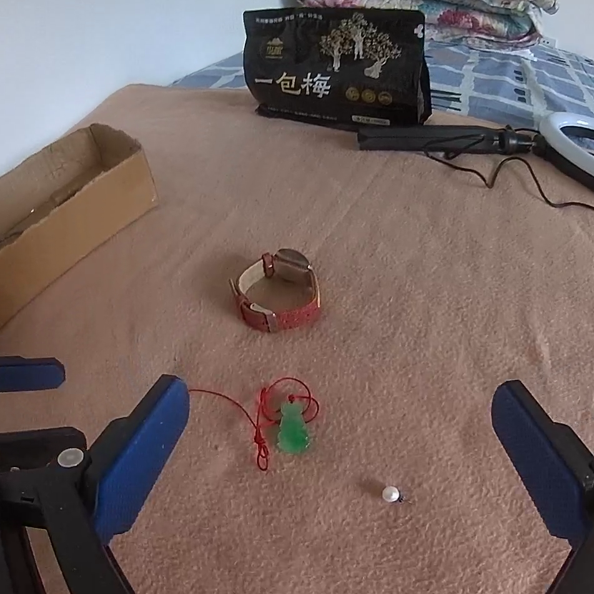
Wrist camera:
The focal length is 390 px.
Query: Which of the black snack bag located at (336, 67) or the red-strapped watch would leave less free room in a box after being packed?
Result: the black snack bag
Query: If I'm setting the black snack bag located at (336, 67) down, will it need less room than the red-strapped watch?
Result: no
